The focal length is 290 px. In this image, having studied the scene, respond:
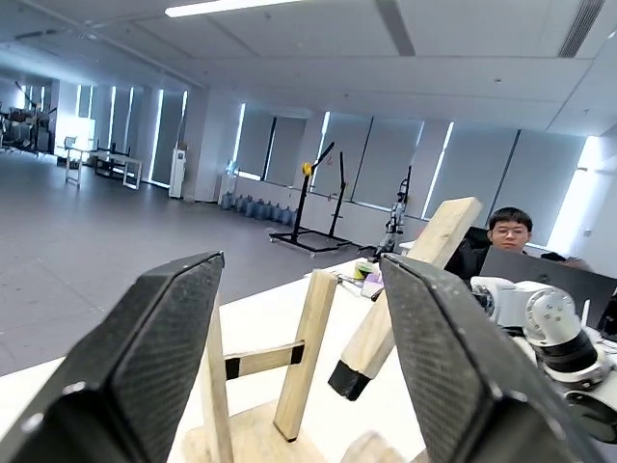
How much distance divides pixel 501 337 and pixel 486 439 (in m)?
0.02

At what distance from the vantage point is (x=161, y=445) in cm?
6.2

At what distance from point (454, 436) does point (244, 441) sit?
38.7 cm

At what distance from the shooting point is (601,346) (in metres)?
0.36

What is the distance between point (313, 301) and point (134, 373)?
0.33 metres

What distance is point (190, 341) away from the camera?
7.6 cm

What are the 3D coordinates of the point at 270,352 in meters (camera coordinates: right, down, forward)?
(-0.044, 0.121, 0.333)

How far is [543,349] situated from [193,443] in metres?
0.43

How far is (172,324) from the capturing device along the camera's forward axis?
0.07m

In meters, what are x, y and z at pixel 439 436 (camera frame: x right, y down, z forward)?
(0.027, 0.040, 0.062)

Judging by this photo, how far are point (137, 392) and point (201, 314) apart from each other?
0.098ft

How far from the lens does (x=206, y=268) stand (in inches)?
3.48

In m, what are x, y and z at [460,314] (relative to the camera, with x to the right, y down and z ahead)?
(0.031, 0.014, 0.060)

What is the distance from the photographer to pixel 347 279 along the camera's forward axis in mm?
1103

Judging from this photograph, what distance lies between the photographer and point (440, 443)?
0.06 m

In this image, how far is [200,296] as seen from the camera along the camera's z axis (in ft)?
0.27

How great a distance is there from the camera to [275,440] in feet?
1.24

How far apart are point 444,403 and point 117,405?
0.06 metres
